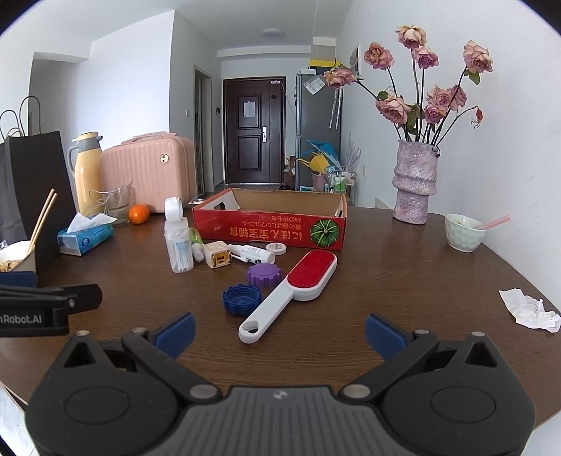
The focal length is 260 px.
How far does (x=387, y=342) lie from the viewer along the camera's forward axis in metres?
0.105

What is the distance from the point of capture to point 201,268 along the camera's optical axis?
0.452 meters

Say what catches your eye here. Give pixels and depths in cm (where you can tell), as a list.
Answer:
- red cardboard box (270,228): 52.5 cm
- lint brush (291,288): 35.9 cm
- charger plug (217,256): 44.6 cm
- vase (416,182): 63.5 cm
- clear bottle (179,246)
- dark wooden tabletop (386,281): 41.6 cm

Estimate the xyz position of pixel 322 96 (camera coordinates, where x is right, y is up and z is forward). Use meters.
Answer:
(0.500, 1.891, 2.725)

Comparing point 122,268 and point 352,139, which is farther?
point 352,139

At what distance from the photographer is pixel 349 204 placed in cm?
222.6

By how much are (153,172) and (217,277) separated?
0.459 meters

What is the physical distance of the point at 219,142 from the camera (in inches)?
173.17

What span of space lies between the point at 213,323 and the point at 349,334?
17.4 centimetres

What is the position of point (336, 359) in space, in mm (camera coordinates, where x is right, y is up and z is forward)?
(61, -118, 269)

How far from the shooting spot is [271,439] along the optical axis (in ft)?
0.135

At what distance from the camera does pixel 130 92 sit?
89.93 inches

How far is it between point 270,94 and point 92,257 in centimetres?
471.8

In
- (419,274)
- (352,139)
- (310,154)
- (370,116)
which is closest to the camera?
(419,274)

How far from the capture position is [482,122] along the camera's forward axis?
515 mm

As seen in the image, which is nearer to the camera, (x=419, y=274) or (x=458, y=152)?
(x=419, y=274)

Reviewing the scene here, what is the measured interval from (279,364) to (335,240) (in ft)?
1.003

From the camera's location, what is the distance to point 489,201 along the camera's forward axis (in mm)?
547
